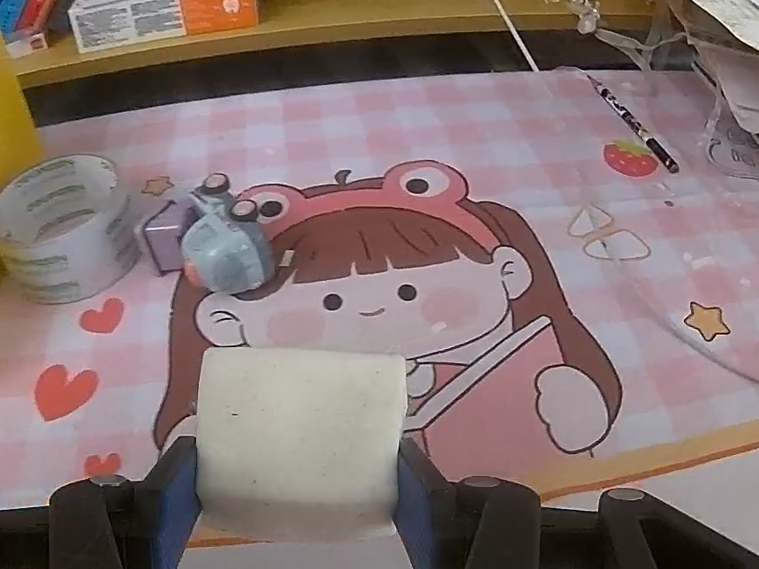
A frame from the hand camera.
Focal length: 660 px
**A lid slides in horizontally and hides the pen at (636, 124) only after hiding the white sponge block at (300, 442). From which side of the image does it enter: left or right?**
Left.

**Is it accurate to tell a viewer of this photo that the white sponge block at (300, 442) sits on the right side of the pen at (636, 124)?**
No.

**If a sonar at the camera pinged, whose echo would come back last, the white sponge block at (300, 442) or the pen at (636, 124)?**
The pen.

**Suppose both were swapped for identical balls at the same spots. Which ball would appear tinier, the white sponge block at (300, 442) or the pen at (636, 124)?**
The pen.

